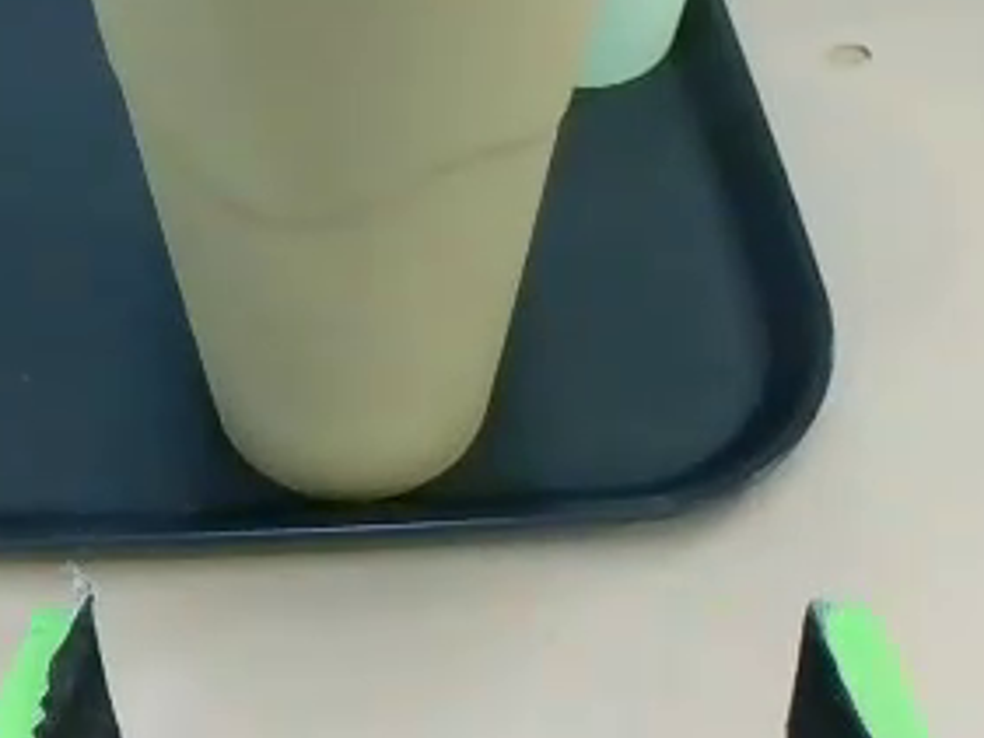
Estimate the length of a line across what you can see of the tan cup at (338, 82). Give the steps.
True size: about 7.3 cm
Opposite edges: (137, 138), (593, 13)
Size in pixels = sqrt((593 - 137)^2 + (138 - 13)^2) = 473 px
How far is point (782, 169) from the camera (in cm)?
32.7
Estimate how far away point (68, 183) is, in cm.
33.4
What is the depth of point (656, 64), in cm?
36.9
